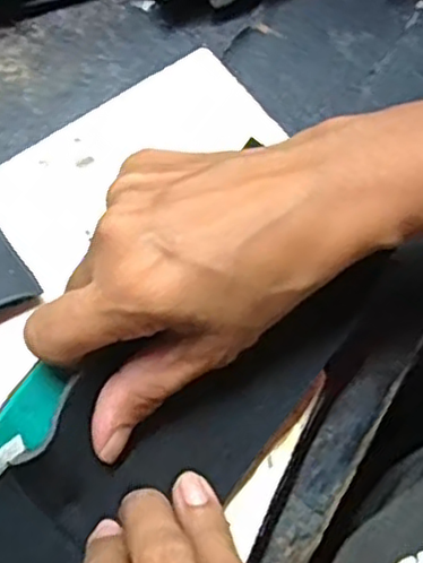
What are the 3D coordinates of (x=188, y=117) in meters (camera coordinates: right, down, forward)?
(-0.011, -0.078, 0.341)

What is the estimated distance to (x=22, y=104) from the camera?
35.9cm

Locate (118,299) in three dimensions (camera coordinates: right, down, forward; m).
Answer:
(-0.031, 0.005, 0.238)

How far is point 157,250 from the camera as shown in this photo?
24.1cm

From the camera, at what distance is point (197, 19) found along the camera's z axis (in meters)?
0.382

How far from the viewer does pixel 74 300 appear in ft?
0.803

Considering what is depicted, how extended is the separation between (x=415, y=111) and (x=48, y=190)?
0.156 m

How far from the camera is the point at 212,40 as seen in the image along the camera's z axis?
382 mm

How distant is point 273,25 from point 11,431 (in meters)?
0.250

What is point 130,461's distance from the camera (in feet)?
0.899

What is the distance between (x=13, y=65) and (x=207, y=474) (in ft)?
0.744

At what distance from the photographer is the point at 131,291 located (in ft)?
0.776

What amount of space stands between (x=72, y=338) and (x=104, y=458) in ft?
0.164

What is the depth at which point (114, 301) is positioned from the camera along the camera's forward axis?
0.238 metres

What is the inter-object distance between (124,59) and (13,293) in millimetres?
151

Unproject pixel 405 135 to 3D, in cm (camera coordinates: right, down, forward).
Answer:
(6.7, -5.2, 26.4)

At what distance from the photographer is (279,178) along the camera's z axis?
10.13 inches
